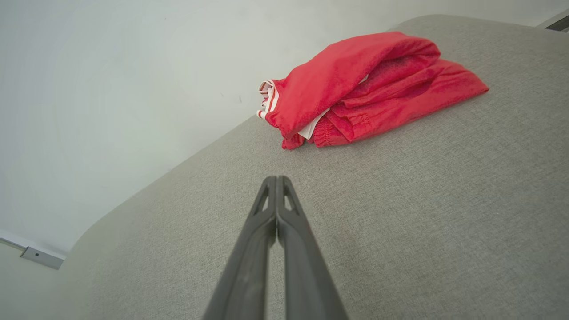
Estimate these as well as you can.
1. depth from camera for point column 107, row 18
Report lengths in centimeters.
44.7 centimeters
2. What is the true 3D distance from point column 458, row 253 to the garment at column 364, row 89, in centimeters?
17.2 centimeters
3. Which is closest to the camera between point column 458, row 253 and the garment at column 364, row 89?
Point column 458, row 253
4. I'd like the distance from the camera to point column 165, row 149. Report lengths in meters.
0.652 meters
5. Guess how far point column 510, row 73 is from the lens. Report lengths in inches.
8.1 inches
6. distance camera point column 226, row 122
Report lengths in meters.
0.626 meters
